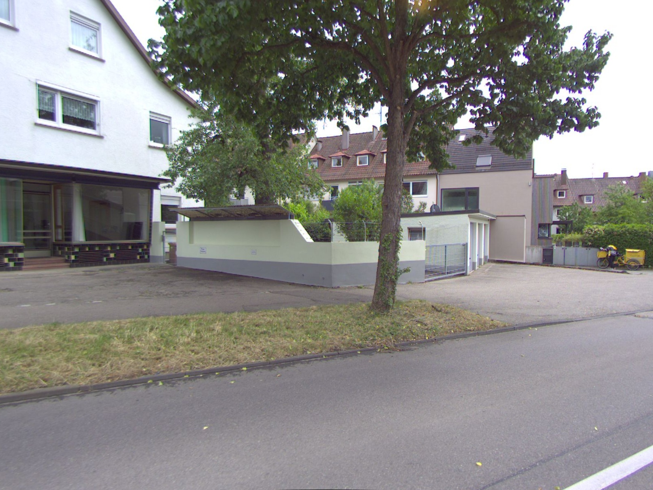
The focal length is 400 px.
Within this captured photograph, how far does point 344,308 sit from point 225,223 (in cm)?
717

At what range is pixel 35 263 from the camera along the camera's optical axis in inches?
490

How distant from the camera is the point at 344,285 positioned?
36.4 ft

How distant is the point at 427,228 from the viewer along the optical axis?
1679 centimetres

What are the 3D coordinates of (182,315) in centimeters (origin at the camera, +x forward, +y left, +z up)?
(638, 229, -107)

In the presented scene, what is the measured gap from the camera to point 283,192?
40.5 ft

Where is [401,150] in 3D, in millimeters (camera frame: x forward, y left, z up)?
(6977, -1300, 1570)

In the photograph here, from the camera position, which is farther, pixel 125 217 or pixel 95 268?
pixel 125 217

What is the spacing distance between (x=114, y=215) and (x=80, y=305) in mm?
11806

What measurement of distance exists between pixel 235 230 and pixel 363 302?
21.3 feet

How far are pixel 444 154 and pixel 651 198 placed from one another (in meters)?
33.7

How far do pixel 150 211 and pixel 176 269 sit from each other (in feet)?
17.6

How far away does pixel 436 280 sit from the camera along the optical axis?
13024mm

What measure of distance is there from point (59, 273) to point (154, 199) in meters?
6.41

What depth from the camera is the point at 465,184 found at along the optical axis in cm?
3385

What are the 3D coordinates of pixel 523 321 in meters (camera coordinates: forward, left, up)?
(7.61, -3.73, -1.41)

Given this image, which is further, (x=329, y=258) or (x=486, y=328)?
(x=329, y=258)

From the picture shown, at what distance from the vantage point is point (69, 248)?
1310 cm

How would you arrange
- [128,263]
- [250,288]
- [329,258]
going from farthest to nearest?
[128,263], [329,258], [250,288]

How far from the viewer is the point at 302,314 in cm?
685

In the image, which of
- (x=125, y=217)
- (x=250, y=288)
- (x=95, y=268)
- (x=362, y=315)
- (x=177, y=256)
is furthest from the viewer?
(x=125, y=217)

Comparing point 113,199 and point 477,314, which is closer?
point 477,314

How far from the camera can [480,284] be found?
12804 mm
